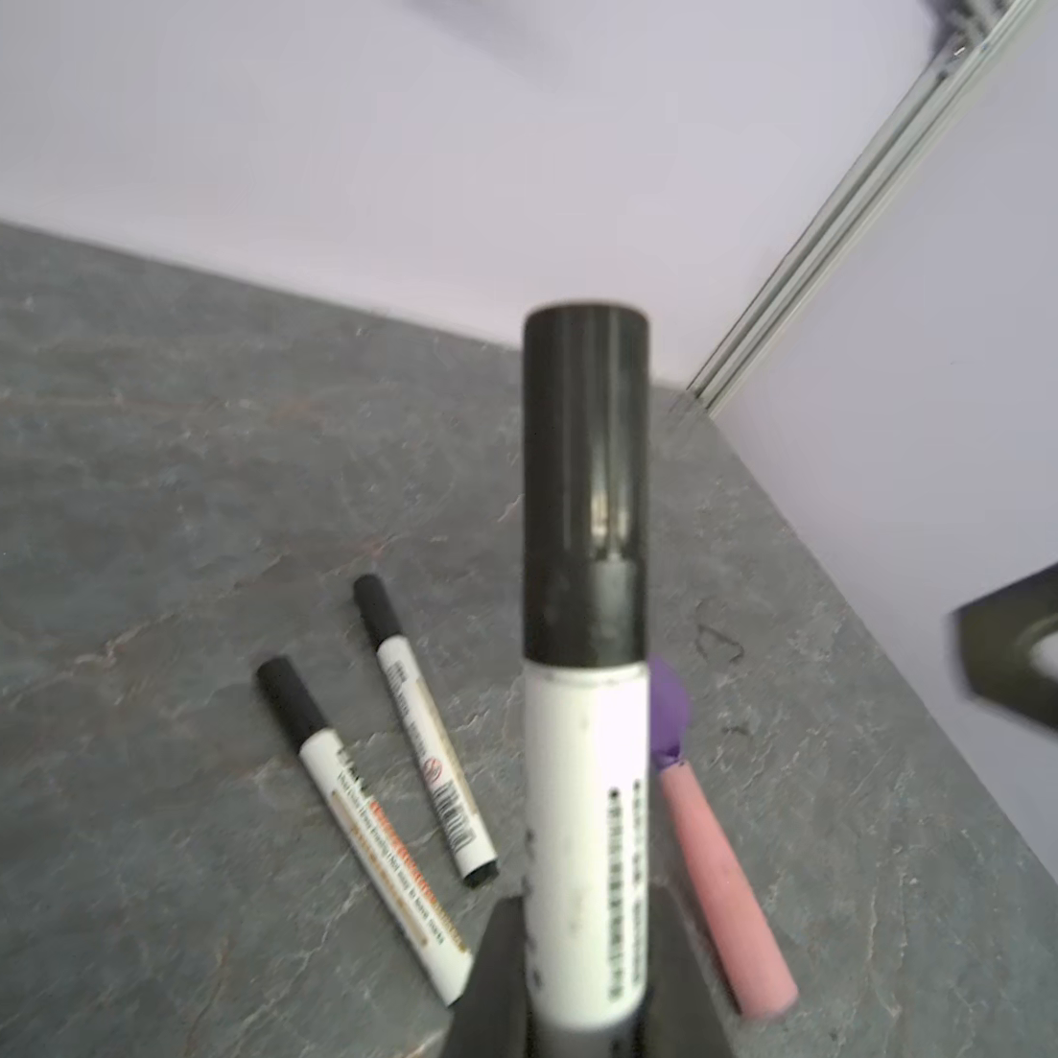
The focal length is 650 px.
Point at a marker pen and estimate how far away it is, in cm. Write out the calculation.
Location: (475, 857)
Opposite edges: (363, 575), (485, 881)
Span in pixels = sqrt((485 - 363)^2 + (881 - 575)^2) = 329 px
True span ≈ 13.6 cm
Distance = focal length * true span / span in pixels = 650 * 13.6 / 329 = 26.9 cm
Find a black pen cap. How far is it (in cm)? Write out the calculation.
Location: (296, 709)
Opposite edges: (267, 661), (311, 735)
Span in pixels = sqrt((311 - 267)^2 + (735 - 661)^2) = 86 px
True span ≈ 3.3 cm
Distance = focal length * true span / span in pixels = 650 * 3.3 / 86 = 24.9 cm
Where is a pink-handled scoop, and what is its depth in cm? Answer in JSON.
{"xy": [763, 985], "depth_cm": 27.1}
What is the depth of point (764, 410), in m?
0.75
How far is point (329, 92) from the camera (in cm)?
38.2
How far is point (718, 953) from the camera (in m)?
0.28
